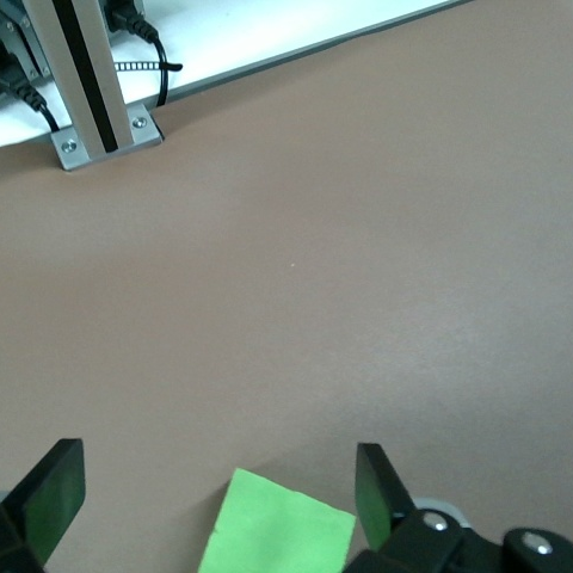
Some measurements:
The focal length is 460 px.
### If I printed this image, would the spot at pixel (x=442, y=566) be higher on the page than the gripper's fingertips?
No.

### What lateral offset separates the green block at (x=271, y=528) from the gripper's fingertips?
Right by 20 mm.

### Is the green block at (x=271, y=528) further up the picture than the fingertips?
No.

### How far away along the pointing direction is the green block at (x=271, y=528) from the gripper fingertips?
38 mm.

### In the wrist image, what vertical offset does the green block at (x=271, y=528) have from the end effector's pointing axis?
Down by 47 mm.

